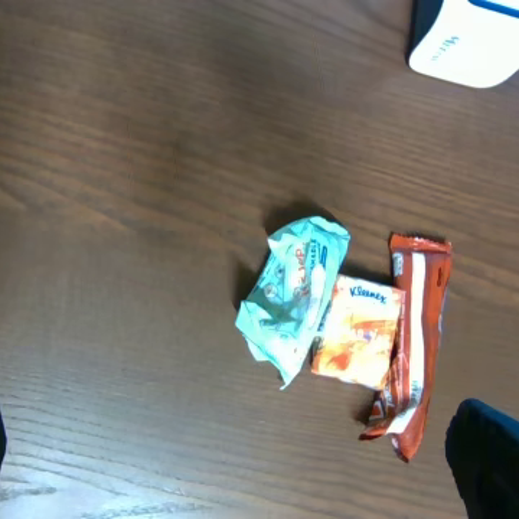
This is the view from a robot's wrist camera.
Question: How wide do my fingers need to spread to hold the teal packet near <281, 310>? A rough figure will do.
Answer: 5 cm

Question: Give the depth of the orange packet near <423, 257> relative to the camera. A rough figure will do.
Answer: 36 cm

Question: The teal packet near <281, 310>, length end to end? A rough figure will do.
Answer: 11 cm

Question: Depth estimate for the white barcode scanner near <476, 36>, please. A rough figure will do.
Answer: 34 cm

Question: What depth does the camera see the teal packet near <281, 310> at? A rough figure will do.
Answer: 31 cm

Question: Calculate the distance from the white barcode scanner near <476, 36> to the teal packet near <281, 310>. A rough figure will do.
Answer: 25 cm

